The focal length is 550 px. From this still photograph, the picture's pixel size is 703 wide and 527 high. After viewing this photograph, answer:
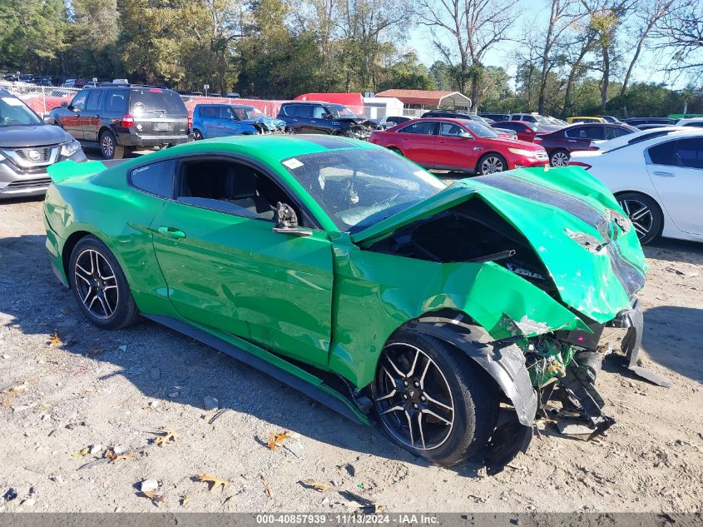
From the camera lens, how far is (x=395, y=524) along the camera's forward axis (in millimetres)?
2523

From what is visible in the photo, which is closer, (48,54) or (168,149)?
(168,149)

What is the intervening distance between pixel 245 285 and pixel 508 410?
170 centimetres

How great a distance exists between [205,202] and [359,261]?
1.35 m

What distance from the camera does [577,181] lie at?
156 inches

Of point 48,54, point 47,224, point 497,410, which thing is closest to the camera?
point 497,410

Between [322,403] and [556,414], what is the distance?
1310 mm

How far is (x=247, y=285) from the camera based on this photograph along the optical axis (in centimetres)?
343

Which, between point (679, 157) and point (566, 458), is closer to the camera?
point (566, 458)

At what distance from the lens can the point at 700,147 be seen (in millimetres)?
7152

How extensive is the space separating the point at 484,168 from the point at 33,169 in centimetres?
998

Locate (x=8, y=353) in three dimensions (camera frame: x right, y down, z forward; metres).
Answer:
(-2.50, 0.66, 4.04)

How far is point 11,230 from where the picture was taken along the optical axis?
728cm

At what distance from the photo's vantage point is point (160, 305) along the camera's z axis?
4.02 m

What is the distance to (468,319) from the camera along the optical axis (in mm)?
2709

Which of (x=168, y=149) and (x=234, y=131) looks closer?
(x=168, y=149)

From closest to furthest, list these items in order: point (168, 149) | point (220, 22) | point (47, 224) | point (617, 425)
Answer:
point (617, 425)
point (168, 149)
point (47, 224)
point (220, 22)

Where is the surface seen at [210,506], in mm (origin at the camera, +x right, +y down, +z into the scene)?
(-671, 1153, 2629)

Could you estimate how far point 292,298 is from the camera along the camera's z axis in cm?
323

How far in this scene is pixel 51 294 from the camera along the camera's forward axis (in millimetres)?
5164

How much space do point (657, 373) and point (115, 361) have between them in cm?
384

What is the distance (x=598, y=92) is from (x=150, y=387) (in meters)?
59.4

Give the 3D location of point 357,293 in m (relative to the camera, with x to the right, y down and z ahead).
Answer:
(0.03, 0.16, 2.99)
